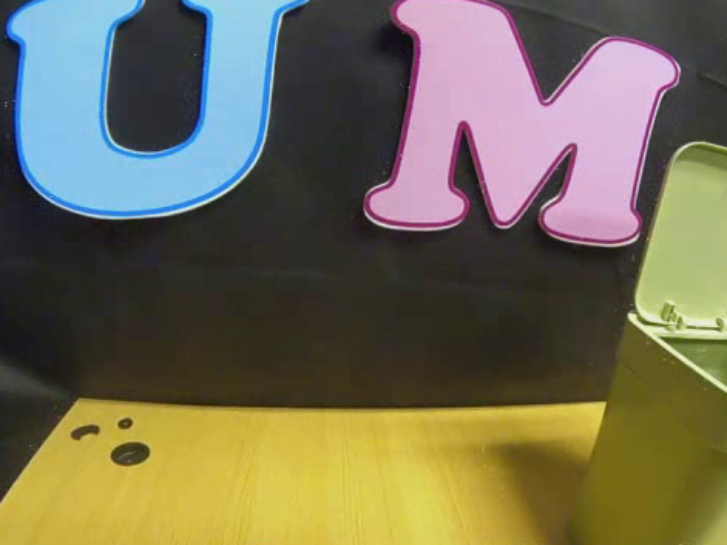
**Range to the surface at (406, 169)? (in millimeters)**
Approximately 528 millimeters.

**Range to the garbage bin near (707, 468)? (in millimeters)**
Approximately 263 millimeters.

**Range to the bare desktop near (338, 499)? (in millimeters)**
Approximately 510 millimeters.

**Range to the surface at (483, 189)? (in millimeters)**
Approximately 543 millimeters.

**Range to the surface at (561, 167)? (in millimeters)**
Approximately 542 millimeters.

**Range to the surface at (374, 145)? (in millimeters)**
Approximately 516 millimeters.

